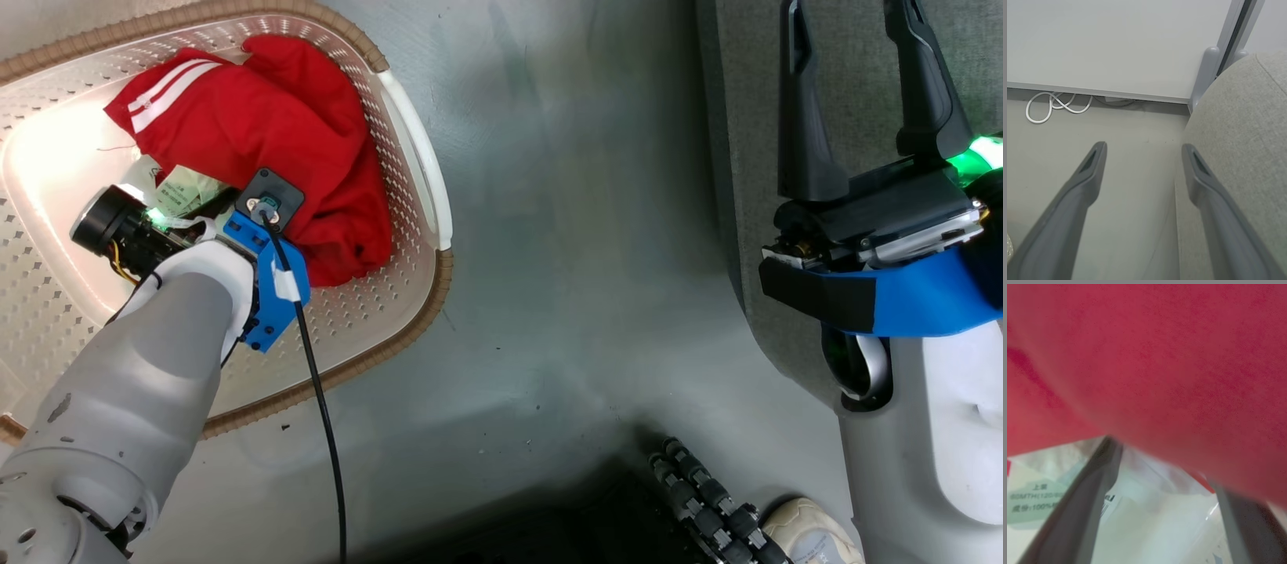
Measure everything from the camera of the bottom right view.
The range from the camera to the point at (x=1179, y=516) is 15 centimetres.
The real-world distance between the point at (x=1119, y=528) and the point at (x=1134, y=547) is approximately 2 centimetres.
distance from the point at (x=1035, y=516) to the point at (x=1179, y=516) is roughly 10 centimetres
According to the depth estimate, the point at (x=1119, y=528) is 15 centimetres from the camera.
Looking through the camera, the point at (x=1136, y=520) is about 15 centimetres away.
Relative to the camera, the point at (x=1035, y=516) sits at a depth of 13 centimetres.
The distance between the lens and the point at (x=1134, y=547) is 15 centimetres.
